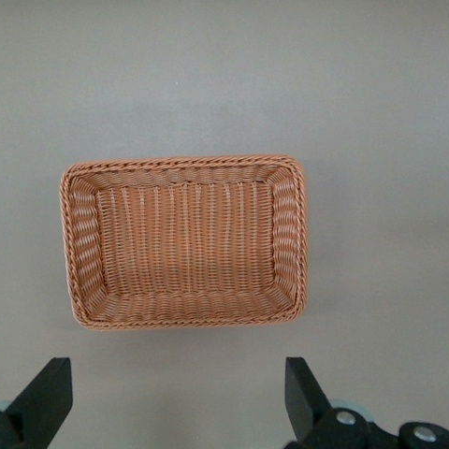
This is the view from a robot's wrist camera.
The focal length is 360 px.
Where do I need to move, side to side and up and down, to be pointing at the brown basket seen at <179, 242>? Reply in plain English.
The end effector points straight at the brown basket seen at <179, 242> after shifting 2.7 centimetres left and 0.4 centimetres up.
What's the approach distance from the fingertips to the brown basket seen at <179, 242>? Reply in plain English.
Along where the gripper points, the separation between its tips and the brown basket seen at <179, 242> is 41.0 centimetres.
